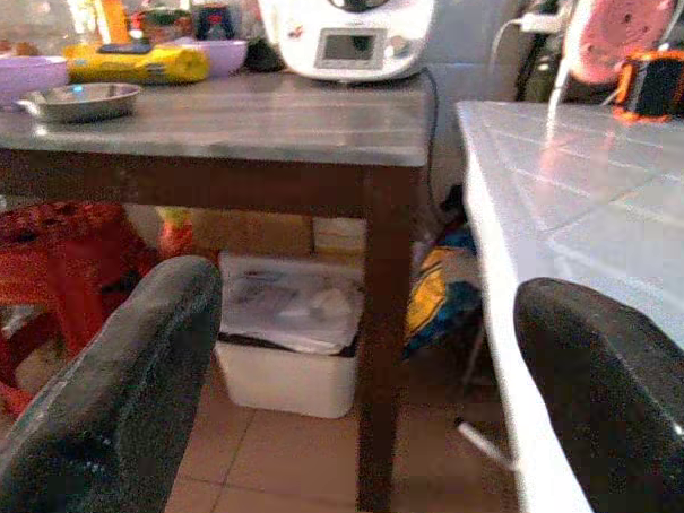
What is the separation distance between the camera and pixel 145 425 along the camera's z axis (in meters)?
0.064

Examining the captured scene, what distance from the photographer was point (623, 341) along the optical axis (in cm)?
7.1

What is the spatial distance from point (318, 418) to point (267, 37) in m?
0.875

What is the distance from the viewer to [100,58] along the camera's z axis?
832mm

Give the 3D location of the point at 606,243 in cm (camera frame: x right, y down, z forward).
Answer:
(16.7, -0.8, 28.8)

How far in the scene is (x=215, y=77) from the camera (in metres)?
0.936

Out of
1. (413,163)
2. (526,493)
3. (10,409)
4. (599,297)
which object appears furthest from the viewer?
(10,409)

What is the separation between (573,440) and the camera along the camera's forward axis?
8.2 cm

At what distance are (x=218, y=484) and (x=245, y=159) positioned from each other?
703mm

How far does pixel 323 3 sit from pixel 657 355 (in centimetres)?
91.6

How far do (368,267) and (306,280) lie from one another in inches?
19.70

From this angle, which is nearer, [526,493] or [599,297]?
[599,297]

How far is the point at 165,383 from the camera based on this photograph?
70mm

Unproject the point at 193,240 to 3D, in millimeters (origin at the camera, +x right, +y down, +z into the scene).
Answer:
(-377, -42, 1167)

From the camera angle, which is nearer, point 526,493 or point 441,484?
point 526,493

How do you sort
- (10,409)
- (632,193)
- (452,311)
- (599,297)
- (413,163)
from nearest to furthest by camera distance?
(599,297) < (632,193) < (413,163) < (452,311) < (10,409)

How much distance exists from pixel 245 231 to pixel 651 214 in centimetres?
90.2

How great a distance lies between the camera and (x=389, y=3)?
0.818m

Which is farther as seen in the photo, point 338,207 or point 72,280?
point 72,280

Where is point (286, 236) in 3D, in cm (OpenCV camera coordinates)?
(-13.3, -4.8, 110.3)

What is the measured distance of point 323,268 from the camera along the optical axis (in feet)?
3.543

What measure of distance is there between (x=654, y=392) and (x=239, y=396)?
3.551ft

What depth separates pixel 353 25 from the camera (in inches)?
32.29
